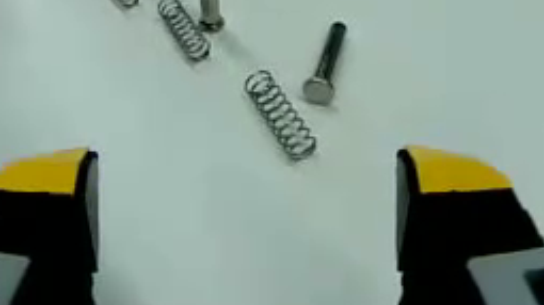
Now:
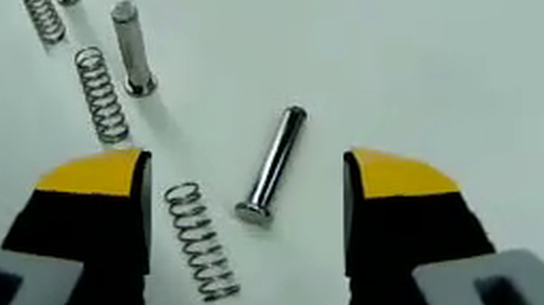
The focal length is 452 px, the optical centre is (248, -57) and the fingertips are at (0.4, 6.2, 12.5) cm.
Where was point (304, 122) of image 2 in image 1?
[345, 35]
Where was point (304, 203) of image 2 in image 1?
[354, 92]
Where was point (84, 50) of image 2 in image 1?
out of view
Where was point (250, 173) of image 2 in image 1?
[310, 68]
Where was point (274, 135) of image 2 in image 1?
[324, 38]
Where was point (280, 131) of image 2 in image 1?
[328, 35]
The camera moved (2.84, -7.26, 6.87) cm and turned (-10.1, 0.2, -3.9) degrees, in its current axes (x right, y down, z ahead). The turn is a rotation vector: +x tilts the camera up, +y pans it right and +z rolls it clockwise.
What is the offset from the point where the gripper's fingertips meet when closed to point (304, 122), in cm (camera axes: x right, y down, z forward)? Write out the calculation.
Same point in image 1: (345, 35)
Lens distortion: large, but it has little effect on this depth
Without the rotation = (345, 35) rotated by (10.1, -0.2, 3.9) degrees = (338, -40)
Shift in y = -40 − 122 = -162 px
Pixels from centre = -40 − (-57) = 17 px
Depth = (focal length × move down − pixels from centre × move ahead) / shift = (452 × (-7.26) − 17 × 6.87) / (-162) = (-3281.52 − 116.79) / (-162) = -3398.31 / (-162) = 21.0 cm
Right of the camera ≈ 2.7 cm
Down from the camera ≈ 8.9 cm
Offset = (right, down, depth) − fingertips = (2.7, 8.9, 21.0) − (0.4, 6.2, 12.5) = (2.3, 2.7, 8.5) cm
Between the fingers? no
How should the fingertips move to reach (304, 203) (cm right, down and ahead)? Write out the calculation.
Same point in image 1: (354, 92)
Lens distortion: too large to triangulate
Depth by eye ≈ 17.3 cm
Right of the camera ≈ 2.4 cm
Down from the camera ≈ 11.4 cm
Offset = (right, down, depth) − fingertips = (2.4, 11.4, 17.3) − (0.4, 6.2, 12.5) = (2.0, 5.2, 4.8) cm
Between the fingers? no
